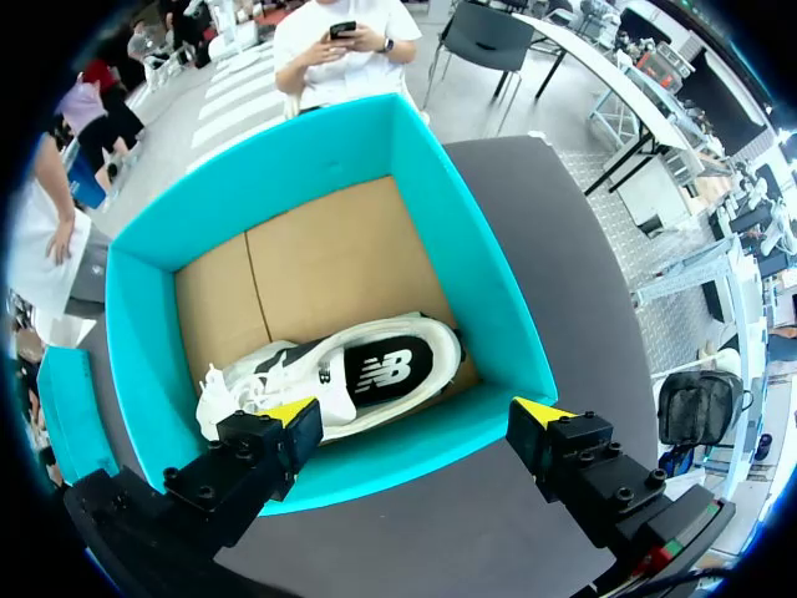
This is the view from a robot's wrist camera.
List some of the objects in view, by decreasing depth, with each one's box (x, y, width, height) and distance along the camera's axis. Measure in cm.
white sneaker: [197, 314, 265, 126]; 23.4 cm
teal shoe box: [106, 95, 451, 420]; 22.4 cm

